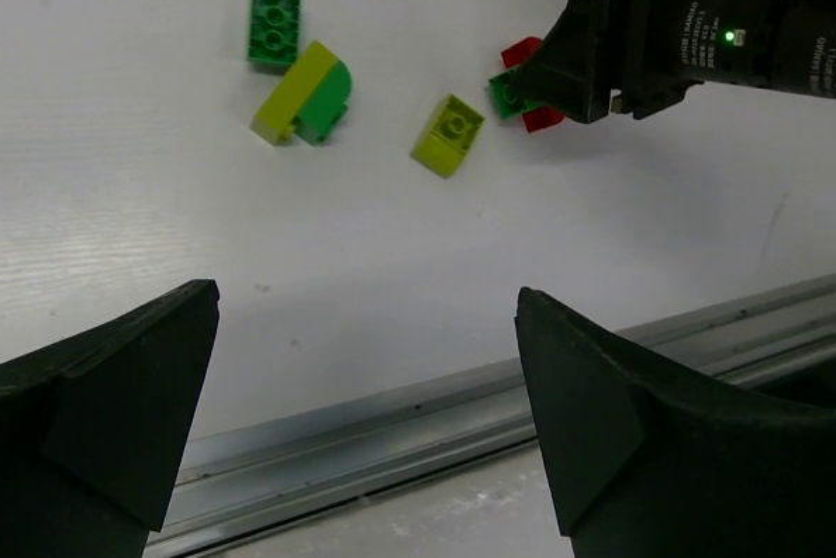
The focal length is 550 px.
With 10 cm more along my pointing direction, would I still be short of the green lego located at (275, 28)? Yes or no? yes
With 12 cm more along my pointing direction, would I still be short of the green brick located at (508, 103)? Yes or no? yes
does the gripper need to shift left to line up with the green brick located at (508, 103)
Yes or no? no
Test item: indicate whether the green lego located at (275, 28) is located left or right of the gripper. left
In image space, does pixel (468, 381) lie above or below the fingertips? below
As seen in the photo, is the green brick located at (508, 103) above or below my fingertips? above
